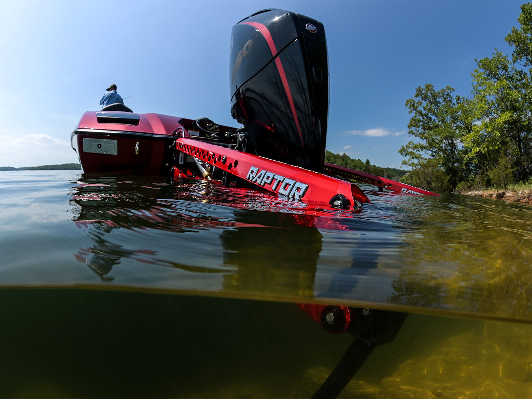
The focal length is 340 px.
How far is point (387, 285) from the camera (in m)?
0.899
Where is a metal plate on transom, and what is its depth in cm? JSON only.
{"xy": [100, 145], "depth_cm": 280.3}
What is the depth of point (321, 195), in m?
1.564
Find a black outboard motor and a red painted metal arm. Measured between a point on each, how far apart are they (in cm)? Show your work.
Black outboard motor: pixel (282, 86), depth ≈ 183.6 cm
Red painted metal arm: pixel (273, 174), depth ≈ 172.0 cm
Gap in the image plane ≈ 49.2 cm
Depth gap = 183.6 − 172.0 = 11.6 cm
Straight-line distance = √(gap in the image plane² + depth gap²) = √(49.2² + 11.6²) = 50.5 cm
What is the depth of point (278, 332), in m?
1.245
